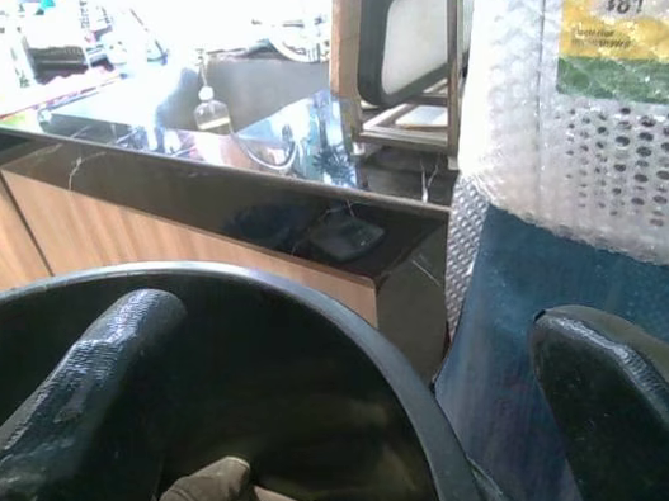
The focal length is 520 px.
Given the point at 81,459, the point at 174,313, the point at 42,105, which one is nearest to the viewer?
the point at 81,459

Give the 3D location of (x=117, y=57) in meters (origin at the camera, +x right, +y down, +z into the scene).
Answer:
(-0.547, -0.485, 1.287)

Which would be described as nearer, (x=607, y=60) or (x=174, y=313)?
(x=174, y=313)

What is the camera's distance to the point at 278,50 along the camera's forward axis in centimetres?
110.6

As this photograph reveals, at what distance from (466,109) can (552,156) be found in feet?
0.231

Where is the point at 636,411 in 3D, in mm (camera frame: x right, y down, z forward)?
(41, 22, 71)

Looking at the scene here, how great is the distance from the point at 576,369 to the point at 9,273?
1433 mm

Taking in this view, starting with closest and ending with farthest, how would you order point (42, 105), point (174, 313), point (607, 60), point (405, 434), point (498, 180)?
point (174, 313)
point (405, 434)
point (607, 60)
point (498, 180)
point (42, 105)

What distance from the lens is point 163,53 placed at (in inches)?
51.91

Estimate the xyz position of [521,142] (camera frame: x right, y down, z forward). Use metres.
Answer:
(0.086, -0.050, 0.244)

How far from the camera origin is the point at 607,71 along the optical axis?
0.640 ft

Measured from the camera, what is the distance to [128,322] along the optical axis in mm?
79

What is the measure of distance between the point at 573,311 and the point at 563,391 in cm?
1.4

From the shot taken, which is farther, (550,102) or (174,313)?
(550,102)

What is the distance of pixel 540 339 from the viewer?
0.098m

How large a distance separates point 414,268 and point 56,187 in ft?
2.588

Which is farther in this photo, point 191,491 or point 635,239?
point 191,491

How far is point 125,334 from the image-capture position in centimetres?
7.5

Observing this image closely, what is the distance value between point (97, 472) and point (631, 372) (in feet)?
0.236

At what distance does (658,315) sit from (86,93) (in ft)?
3.835

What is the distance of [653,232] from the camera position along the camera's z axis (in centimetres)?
21.5

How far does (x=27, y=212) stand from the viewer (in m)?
1.143

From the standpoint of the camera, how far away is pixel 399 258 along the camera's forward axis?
1.562 ft
